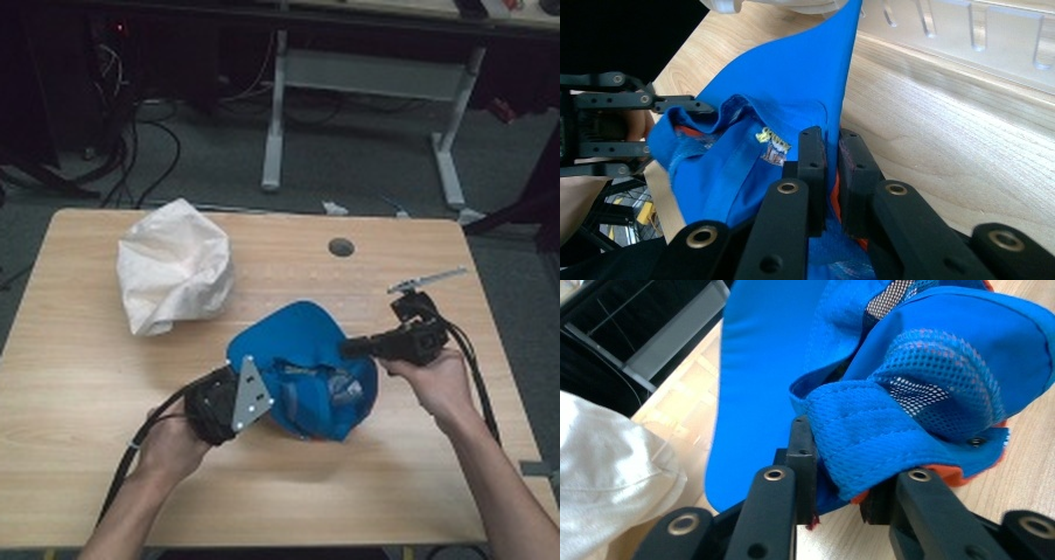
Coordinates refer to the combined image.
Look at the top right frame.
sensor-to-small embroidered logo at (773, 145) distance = 0.178 metres
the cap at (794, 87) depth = 0.181 metres
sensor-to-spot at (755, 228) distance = 0.057 metres
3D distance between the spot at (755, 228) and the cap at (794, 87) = 0.137 metres
